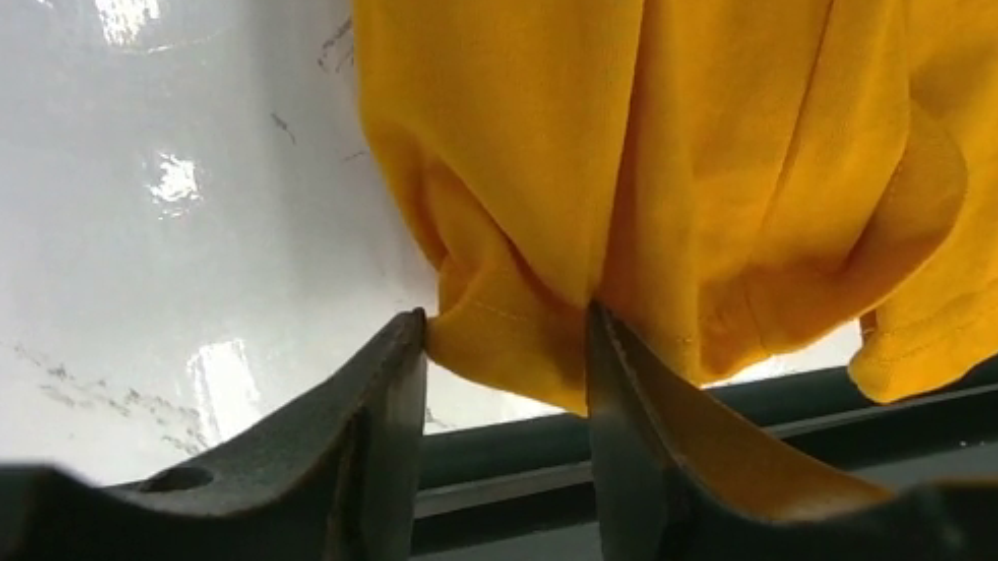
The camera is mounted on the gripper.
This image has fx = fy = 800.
Lining my fingers up with the yellow cloth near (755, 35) takes a sideways move of 45 millimeters to the right.
The axial distance from the jaws to the yellow cloth is 35 millimeters.
